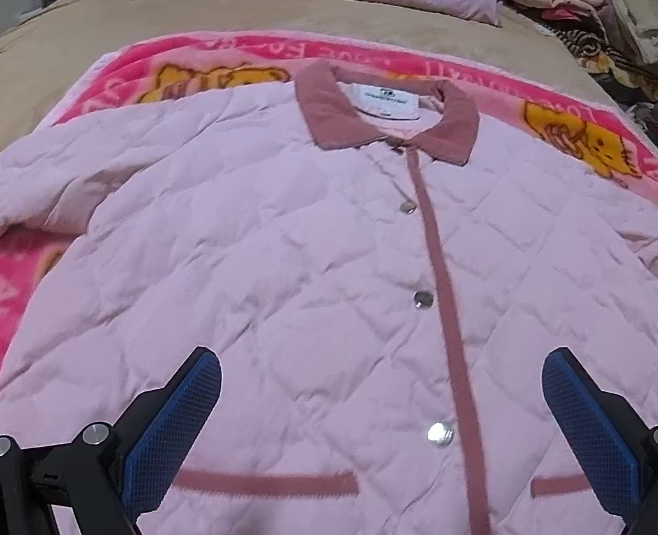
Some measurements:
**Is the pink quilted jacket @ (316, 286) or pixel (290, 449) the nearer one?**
Pixel (290, 449).

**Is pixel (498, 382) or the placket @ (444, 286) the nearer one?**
Pixel (498, 382).

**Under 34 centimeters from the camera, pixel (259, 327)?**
Yep.

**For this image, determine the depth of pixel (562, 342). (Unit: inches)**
Approximately 9.5 inches.

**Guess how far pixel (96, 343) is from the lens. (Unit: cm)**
Approximately 20.6 centimeters.

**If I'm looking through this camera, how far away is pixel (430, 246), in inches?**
Approximately 11.6 inches.

